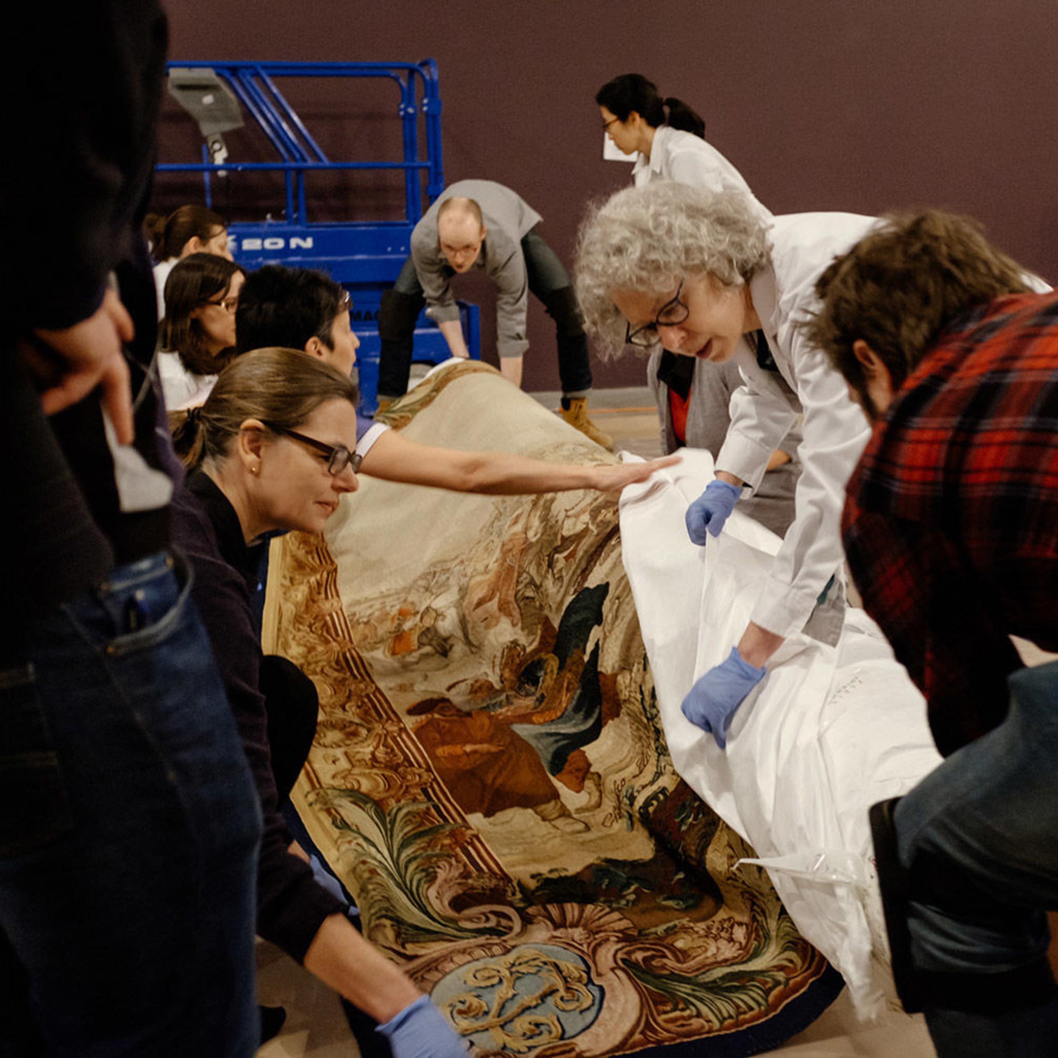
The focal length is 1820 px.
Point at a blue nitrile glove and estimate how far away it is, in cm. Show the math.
Location: (721, 695)
Edges: (699, 725), (745, 662)
Size in the image = sqrt((745 - 699)^2 + (725 - 662)^2) = 78 px
Physical size: about 10.8 cm
Depth = focal length * physical size / size in the image = 1820 * 10.8 / 78 = 252.0 cm
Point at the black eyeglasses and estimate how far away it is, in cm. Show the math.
Location: (323, 449)
Edges: (264, 422), (359, 468)
Size in the image = sqrt((359 - 264)^2 + (468 - 422)^2) = 106 px
Physical size: about 14.0 cm
Depth = focal length * physical size / size in the image = 1820 * 14.0 / 106 = 240.4 cm
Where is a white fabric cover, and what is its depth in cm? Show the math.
Location: (783, 725)
Edges: (659, 473), (883, 1001)
Size in the image = sqrt((883 - 659)^2 + (1001 - 473)^2) = 574 px
Physical size: about 77.0 cm
Depth = focal length * physical size / size in the image = 1820 * 77.0 / 574 = 244.1 cm
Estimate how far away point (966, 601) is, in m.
1.759
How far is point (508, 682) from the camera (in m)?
3.229
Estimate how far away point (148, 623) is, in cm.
150.8
